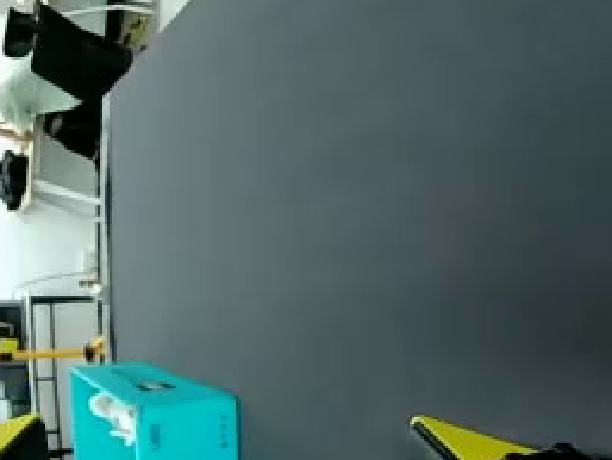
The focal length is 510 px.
Prompt: Checking: how far is the surface at (10,75) from my camera right now, in inches?
Response: 88.5 inches

Prompt: Which is farther out, the surface at (294,210) or the surface at (379,382)?
Response: the surface at (294,210)

Prompt: Where along the depth axis is the surface at (136,201), counting from the camera, in inches?
Response: 40.6 inches

Prompt: Which has the larger depth value, the surface at (584,365) or the surface at (472,249)?
Response: the surface at (472,249)

